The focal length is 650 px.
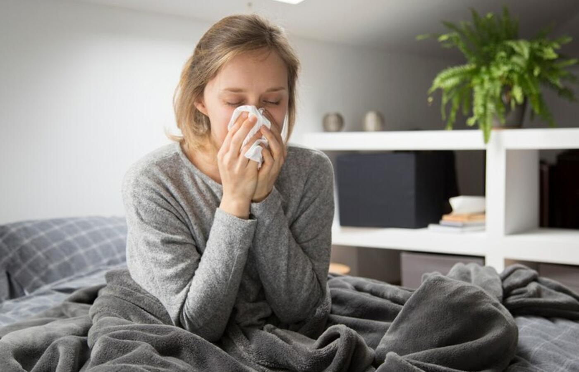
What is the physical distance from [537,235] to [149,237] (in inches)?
80.1

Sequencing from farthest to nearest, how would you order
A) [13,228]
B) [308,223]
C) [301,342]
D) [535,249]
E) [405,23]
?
[405,23], [535,249], [13,228], [308,223], [301,342]

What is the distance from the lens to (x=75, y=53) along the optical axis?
2.56 meters

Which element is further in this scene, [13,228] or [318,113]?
[318,113]

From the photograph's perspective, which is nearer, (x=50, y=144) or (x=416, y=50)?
(x=50, y=144)

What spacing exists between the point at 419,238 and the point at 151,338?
2070 mm

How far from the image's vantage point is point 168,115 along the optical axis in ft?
9.47

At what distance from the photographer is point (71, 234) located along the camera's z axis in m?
2.33

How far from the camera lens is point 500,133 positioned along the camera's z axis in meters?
2.76

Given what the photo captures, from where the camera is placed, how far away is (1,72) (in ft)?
7.69

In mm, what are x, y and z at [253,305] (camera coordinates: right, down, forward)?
(-75, 248, 1349)

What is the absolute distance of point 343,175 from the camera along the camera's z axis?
319 centimetres

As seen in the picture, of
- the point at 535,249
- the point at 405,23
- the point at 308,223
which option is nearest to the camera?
the point at 308,223

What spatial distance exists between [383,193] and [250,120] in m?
1.91

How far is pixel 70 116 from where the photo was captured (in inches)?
101

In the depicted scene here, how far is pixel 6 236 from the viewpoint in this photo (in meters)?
2.21

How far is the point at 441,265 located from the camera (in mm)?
2920

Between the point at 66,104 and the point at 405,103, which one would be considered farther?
the point at 405,103

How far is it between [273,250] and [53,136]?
1.53 metres

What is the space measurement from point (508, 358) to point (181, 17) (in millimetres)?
2206

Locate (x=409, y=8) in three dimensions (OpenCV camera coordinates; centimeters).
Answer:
(63, -93, 339)

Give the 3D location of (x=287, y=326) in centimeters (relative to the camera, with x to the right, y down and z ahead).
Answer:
(0, 30, 137)

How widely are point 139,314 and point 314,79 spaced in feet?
7.88
